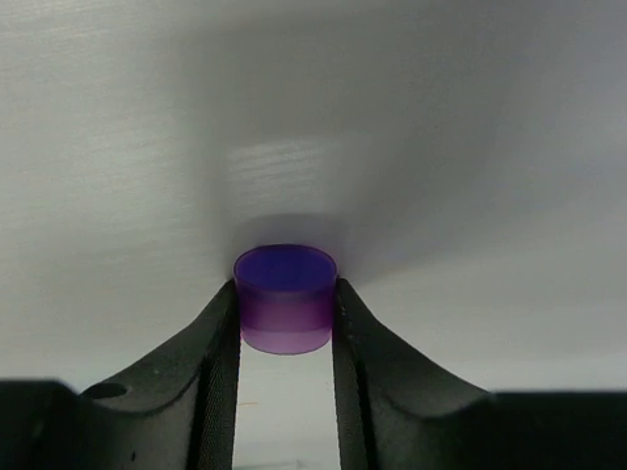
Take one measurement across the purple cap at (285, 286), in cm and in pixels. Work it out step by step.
True span ≈ 3.0 cm
Endpoints: (285, 244), (285, 353)
Apparent span = 353 - 244 = 109 px
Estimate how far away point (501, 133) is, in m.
0.11
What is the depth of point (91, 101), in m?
0.10
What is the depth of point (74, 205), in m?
0.12
